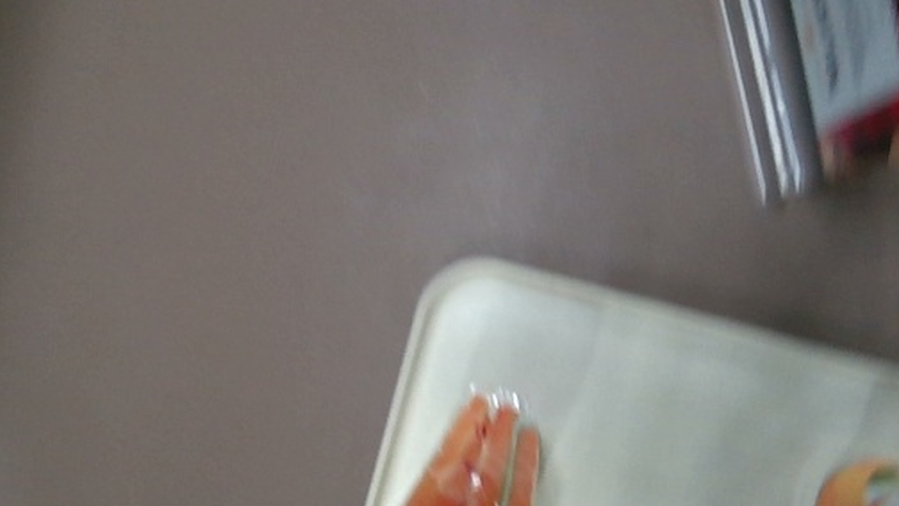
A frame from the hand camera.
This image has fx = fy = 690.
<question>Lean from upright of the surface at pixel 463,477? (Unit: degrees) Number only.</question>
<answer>66</answer>
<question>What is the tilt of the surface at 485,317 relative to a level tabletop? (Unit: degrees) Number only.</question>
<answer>1</answer>
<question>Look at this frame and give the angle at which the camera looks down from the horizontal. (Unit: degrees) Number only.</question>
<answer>80</answer>
